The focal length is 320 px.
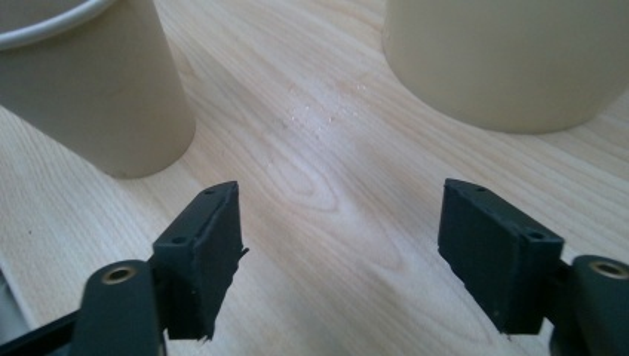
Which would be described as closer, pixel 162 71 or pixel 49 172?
pixel 162 71

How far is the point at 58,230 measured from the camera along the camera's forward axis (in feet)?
0.461

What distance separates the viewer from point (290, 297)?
12.5cm

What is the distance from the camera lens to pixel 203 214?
0.076 metres

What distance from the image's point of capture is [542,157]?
15.6cm

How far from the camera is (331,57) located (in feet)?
0.636

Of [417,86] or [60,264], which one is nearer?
[60,264]

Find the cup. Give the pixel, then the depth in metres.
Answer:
(89, 89), 0.103 metres

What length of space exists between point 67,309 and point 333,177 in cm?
12.0

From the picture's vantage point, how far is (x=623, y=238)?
0.446 feet

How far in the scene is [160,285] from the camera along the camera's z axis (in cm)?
6.3

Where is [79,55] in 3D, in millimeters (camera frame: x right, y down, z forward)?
(-68, -36, 93)

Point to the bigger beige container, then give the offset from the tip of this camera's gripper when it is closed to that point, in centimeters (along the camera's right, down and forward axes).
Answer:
(512, 60), offset (7.2, -5.5, 1.8)

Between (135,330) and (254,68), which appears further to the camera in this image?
(254,68)

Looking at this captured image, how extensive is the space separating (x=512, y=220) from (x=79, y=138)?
143 millimetres

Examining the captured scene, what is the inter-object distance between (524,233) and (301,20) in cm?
19.4

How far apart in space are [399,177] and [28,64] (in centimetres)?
13.9

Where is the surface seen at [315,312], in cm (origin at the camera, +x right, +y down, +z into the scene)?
(0.0, 5.1, 12.3)

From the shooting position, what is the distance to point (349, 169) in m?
0.154
